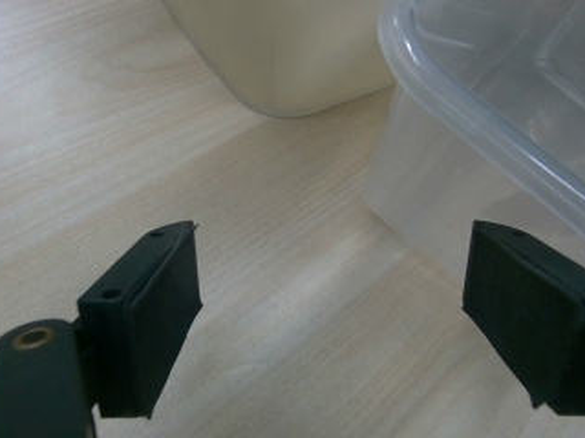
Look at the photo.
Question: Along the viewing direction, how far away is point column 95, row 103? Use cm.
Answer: About 16.9 centimetres

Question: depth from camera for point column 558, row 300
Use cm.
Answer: About 6.6 centimetres

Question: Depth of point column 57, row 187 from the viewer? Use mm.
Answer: About 147 millimetres

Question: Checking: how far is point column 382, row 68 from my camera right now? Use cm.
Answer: About 17.2 centimetres

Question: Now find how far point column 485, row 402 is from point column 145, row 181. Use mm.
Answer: About 138 millimetres

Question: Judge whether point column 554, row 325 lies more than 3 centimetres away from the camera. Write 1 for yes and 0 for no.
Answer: 1

